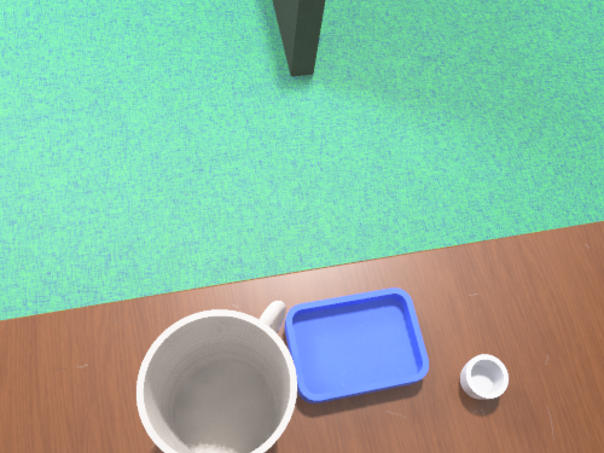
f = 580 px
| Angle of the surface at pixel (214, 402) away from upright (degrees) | 90° |
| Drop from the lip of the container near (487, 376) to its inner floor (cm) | 1.9 cm |
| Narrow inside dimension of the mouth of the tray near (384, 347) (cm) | 7.4 cm |
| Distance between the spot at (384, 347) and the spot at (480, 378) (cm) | 9.0 cm |
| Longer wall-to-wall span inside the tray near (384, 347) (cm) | 10.4 cm |
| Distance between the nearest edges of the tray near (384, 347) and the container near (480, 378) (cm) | 3.2 cm |
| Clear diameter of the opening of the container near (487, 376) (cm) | 3.0 cm |
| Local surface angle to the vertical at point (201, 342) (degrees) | 2° |
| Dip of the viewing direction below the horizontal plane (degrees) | 65° |
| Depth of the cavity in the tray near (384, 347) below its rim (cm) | 1.4 cm |
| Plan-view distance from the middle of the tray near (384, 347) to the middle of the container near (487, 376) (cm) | 11.6 cm |
